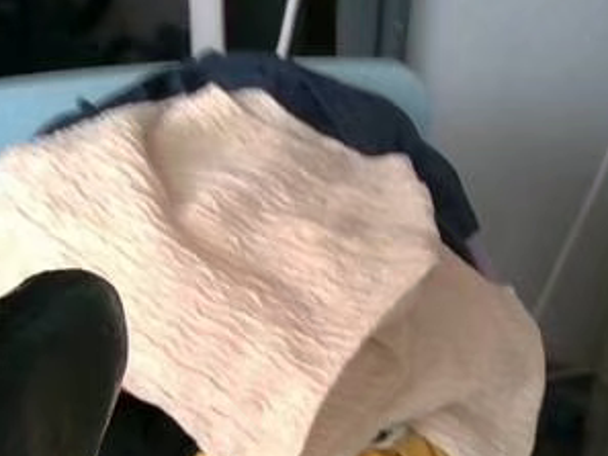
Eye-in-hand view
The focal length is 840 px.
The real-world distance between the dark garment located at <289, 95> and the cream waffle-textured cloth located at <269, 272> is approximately 135 millimeters.
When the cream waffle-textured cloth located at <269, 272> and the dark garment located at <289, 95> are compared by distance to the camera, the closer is the cream waffle-textured cloth.
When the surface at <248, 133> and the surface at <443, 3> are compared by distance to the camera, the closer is the surface at <248, 133>.
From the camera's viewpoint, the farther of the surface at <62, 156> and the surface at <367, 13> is the surface at <367, 13>.
